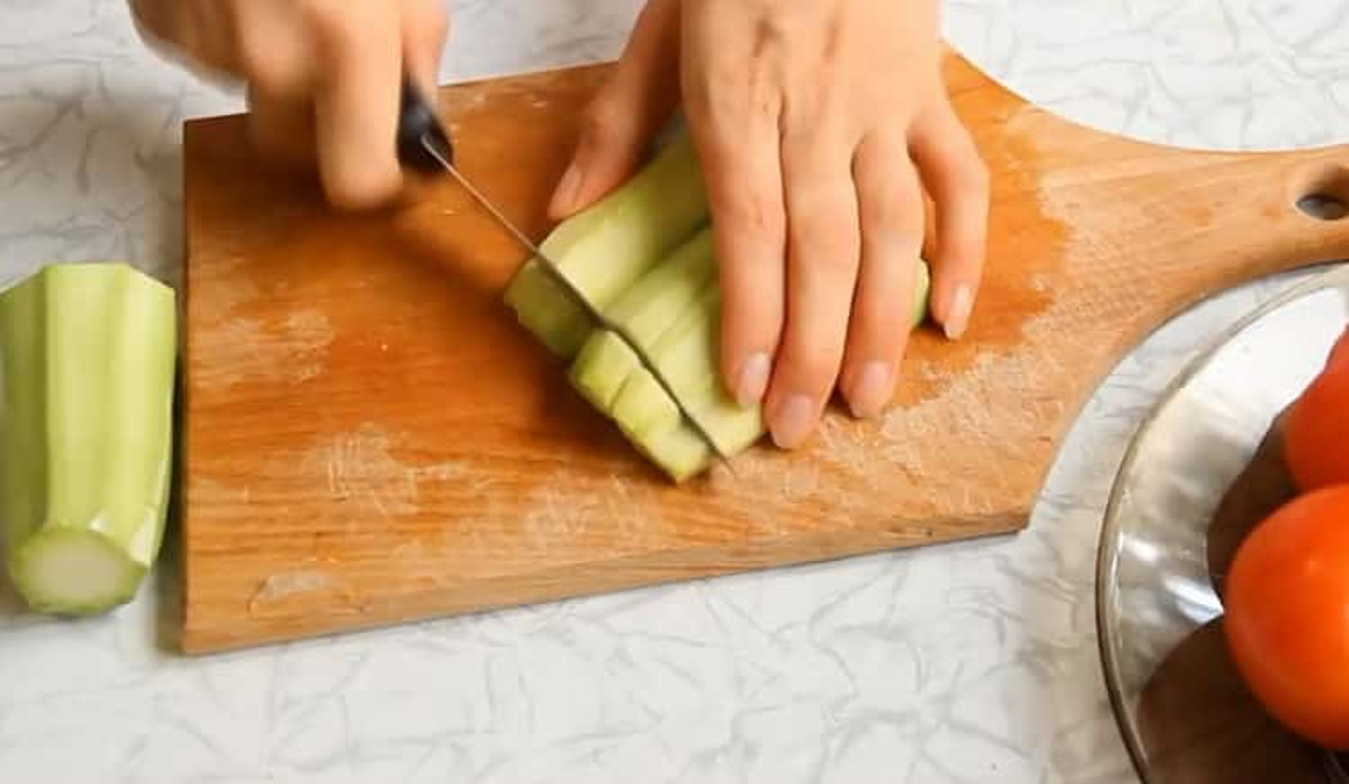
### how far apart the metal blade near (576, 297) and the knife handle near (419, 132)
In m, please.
0.058 metres

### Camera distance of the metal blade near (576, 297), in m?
0.658 metres

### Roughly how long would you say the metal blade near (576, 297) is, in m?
0.116 metres

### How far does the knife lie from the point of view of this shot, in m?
0.662 metres

